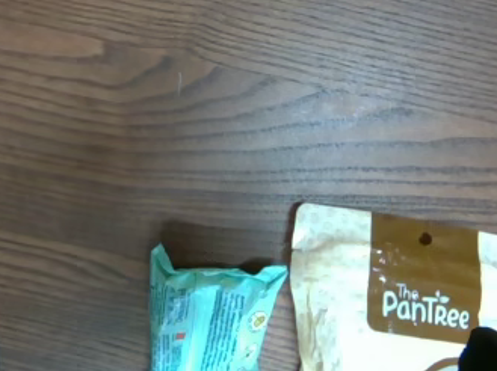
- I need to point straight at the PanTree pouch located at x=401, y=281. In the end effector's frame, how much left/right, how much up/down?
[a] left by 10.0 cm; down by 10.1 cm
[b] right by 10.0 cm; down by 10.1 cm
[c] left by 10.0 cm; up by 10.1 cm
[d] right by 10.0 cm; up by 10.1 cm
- b
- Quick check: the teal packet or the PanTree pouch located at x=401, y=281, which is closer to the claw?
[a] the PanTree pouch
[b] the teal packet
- b
